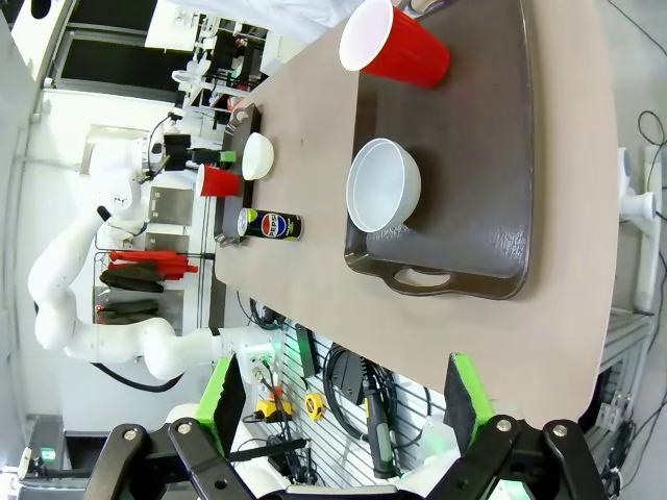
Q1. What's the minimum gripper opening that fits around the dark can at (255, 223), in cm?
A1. approx. 4.9 centimetres

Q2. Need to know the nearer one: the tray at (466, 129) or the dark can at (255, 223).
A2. the tray

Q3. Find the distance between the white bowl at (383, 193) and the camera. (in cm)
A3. approx. 48.4 centimetres

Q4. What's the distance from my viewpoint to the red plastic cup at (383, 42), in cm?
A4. approx. 34.0 centimetres

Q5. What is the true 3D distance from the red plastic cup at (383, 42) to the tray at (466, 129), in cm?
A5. approx. 13.4 centimetres

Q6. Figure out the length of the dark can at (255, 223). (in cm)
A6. approx. 12.1 centimetres

